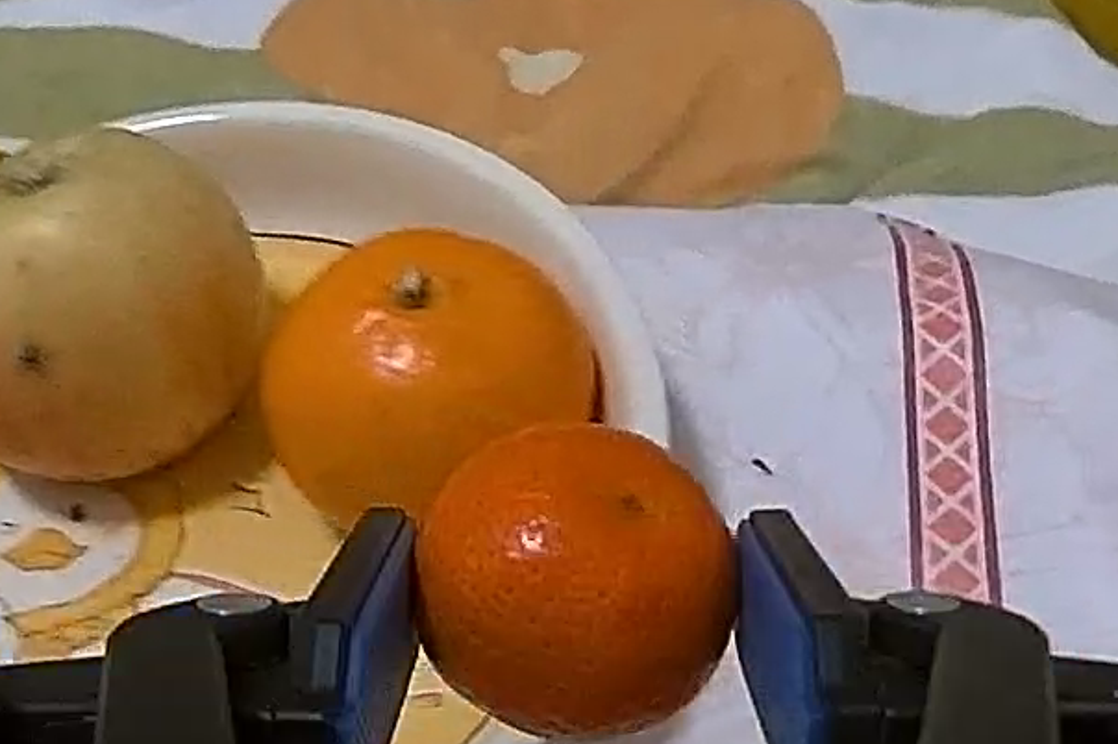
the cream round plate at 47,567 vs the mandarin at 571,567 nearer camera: the mandarin
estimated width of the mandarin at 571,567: 3.0 centimeters
